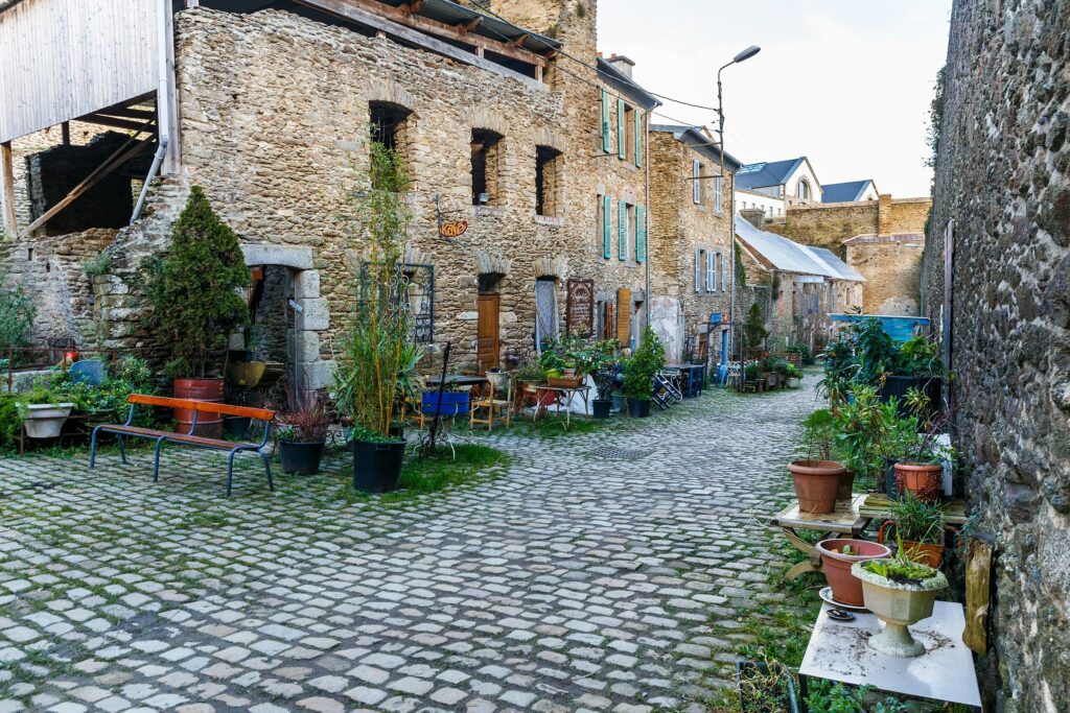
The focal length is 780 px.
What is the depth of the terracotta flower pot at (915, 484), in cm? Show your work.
Endpoints: (895, 482), (941, 482)
Real span ≈ 26.7 cm
Span in the image = 941 − 895 = 46 px
Depth = focal length × real span / span in the image = 780 × 26.7 / 46 = 452.7 cm
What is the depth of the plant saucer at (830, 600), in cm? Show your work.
Endpoints: (821, 587), (866, 613)
Real span ≈ 22.9 cm
Span in the image = √((866 − 821)² + (613 − 587)²) = 52 px
Depth = focal length × real span / span in the image = 780 × 22.9 / 52 = 343.5 cm
